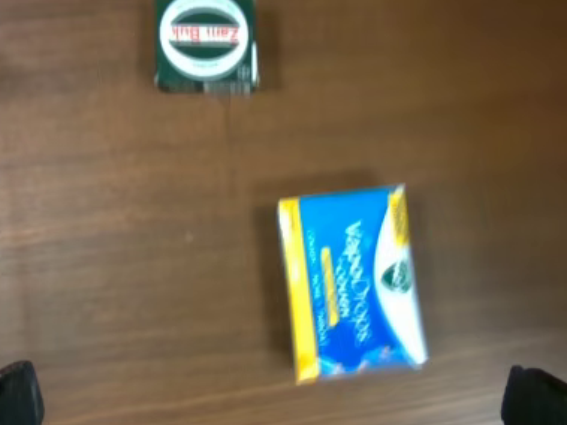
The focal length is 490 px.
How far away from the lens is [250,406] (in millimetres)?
323

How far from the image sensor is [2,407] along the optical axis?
8.1 cm

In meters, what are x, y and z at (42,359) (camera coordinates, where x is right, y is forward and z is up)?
(-0.158, 0.317, -0.097)

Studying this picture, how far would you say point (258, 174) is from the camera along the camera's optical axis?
33.4 centimetres

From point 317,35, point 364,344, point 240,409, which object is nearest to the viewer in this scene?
point 364,344

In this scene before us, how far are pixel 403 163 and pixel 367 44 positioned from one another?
0.09 meters

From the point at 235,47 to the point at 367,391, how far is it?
0.24 metres

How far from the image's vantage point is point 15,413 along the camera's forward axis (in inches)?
3.34

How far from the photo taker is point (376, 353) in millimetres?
300

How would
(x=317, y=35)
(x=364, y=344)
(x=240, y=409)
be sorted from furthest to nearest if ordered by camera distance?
(x=317, y=35)
(x=240, y=409)
(x=364, y=344)

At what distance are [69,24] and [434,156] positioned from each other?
270mm

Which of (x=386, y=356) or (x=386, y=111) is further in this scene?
(x=386, y=111)

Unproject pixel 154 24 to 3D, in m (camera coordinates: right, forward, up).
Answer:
(-0.089, 0.336, 0.131)

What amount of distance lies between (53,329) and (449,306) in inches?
10.53

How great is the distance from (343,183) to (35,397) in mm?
265

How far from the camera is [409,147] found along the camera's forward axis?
341 millimetres

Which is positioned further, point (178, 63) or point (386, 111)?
point (386, 111)

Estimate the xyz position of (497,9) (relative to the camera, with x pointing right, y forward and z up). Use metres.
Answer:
(0.157, 0.352, 0.149)

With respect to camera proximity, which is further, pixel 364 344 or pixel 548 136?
pixel 548 136

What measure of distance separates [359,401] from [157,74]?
0.837 feet

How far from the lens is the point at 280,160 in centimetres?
33.5

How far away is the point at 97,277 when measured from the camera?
0.32 meters

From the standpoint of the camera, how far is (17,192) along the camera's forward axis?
12.73 inches
